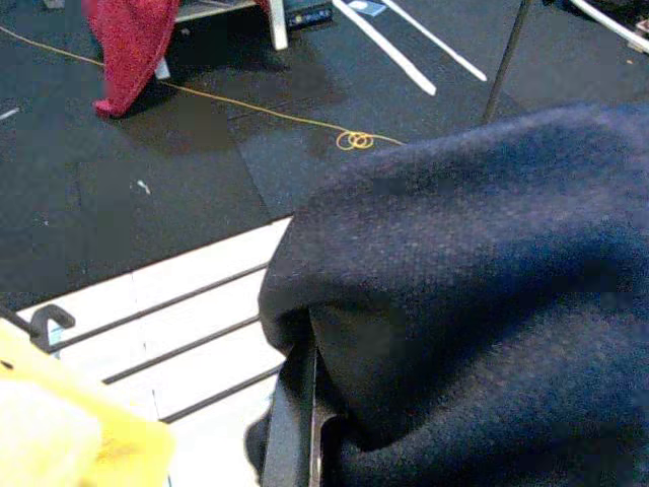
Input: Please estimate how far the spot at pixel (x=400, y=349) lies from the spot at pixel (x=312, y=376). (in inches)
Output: 0.7 in
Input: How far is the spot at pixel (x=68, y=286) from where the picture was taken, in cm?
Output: 95.0 cm
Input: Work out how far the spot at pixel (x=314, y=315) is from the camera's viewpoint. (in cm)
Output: 7.6 cm
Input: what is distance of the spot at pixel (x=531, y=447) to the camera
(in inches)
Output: 2.2 in
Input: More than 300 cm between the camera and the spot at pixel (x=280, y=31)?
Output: no
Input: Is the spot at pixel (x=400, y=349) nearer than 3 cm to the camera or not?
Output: no
